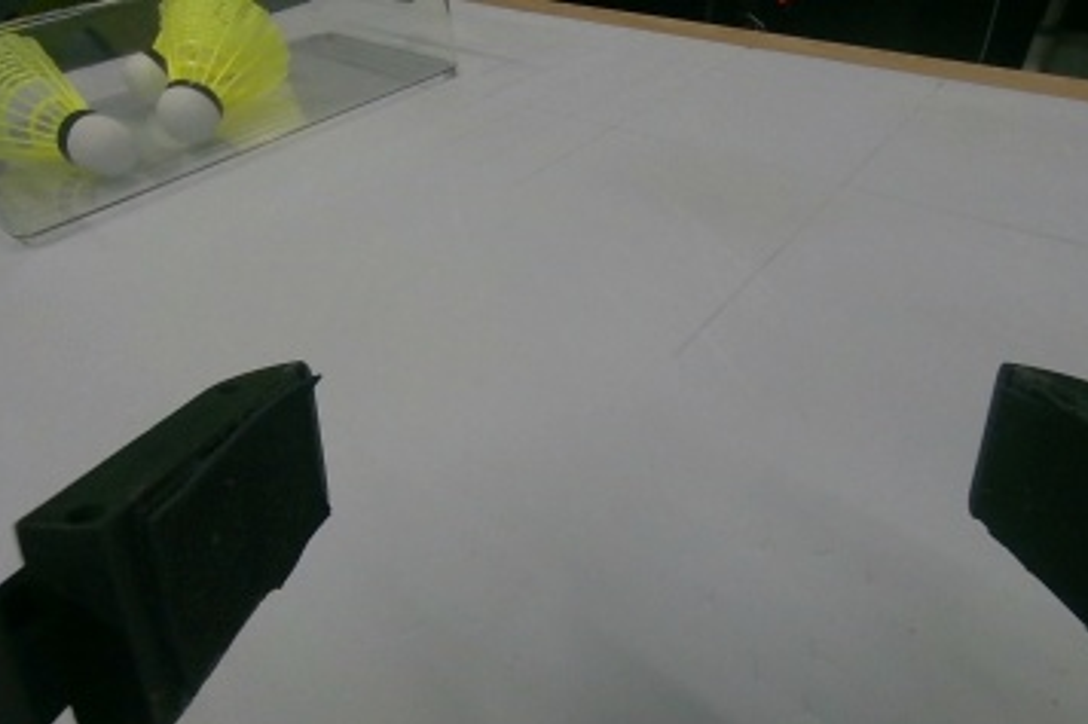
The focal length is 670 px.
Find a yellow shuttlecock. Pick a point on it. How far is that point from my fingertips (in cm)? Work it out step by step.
Where the fingertips would meet: at (644, 405), depth ≈ 11.2 cm
Yellow shuttlecock: at (19, 114), depth ≈ 25.5 cm
Ahead = object depth − fingertip depth = 25.5 − 11.2 = 14.3 cm
Right of the fingertips ≈ -23.0 cm
Down from the fingertips ≈ -10.4 cm
Straight-line distance = √(ahead² + right² + down²) = √(14.3² + (-23.0)² + (-10.4)²) = 29.0 cm
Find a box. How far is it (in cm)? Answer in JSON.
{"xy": [362, 50], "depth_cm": 35.2}
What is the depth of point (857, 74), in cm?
37.7
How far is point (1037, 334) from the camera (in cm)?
20.6
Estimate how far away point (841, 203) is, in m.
0.270
